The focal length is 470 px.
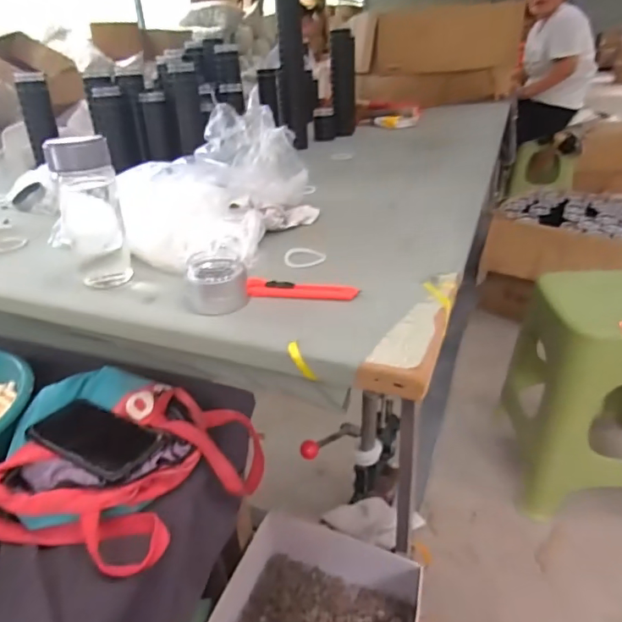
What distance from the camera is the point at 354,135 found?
1.59 meters

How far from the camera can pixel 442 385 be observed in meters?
1.28

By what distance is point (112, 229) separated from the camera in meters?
0.55

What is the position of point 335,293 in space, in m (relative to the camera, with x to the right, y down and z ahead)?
(0.027, -0.020, 0.536)

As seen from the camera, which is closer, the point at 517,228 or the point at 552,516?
the point at 552,516

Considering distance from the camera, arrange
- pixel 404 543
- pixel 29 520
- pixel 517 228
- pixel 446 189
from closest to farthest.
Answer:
pixel 29 520, pixel 404 543, pixel 446 189, pixel 517 228

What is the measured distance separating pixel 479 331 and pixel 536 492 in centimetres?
61.5

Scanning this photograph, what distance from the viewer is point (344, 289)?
0.54 meters

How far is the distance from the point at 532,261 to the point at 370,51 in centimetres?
108.1

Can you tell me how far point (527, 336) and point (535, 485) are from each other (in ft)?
1.05

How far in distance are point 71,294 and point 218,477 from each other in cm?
29.7

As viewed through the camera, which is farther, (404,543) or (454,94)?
(454,94)

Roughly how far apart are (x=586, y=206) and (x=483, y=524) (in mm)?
1217

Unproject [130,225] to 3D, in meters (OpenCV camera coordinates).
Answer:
(-0.235, -0.112, 0.602)

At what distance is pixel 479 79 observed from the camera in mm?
1949

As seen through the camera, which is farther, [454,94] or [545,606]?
[454,94]

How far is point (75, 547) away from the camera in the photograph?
47.2 centimetres

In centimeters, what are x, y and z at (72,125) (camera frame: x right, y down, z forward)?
(-107.8, -83.7, 206.5)

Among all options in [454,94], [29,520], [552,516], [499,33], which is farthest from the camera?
[454,94]

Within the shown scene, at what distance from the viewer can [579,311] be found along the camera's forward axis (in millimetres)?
950

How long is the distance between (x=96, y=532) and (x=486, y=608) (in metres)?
0.77

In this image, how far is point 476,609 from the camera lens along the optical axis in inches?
35.26

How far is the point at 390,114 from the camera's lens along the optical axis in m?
1.62
